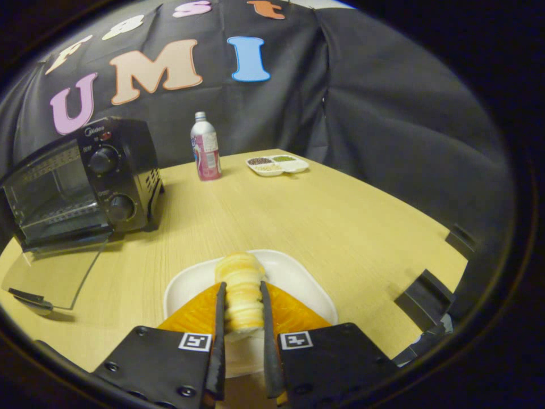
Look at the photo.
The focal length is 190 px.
Any idea how far the white plate located at (300,278) is from the bare tabletop located at (274,210)? 15.8 cm.
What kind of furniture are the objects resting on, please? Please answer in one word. Table
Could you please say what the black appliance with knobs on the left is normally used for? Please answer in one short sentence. It is normally used for toasting, baking or heating food.
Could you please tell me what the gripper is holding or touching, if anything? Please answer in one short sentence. The gripper has a pale yellow, ridged item between its fingers.
I need to know: is the pale yellow ridged pastry located at (240,289) nearer the camera than the white plate located at (300,278) is? Answer yes or no. Yes.
